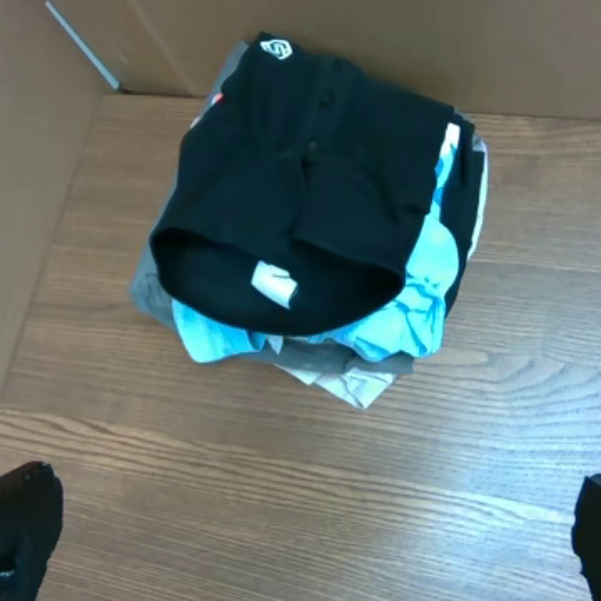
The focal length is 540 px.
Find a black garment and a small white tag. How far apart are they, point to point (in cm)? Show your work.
Black garment: pixel (306, 191), depth ~ 35.6 cm
Small white tag: pixel (272, 281), depth ~ 35.8 cm
Difference in the image plane ~ 6.3 cm
Depth difference = 35.8 - 35.6 = 0.2 cm
Distance = sqrt(difference in the image plane**2 + depth difference**2) = sqrt(6.3**2 + 0.2**2) = 6.3 cm
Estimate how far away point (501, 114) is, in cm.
56.3
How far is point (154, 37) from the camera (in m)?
0.539
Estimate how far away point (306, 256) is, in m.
0.354
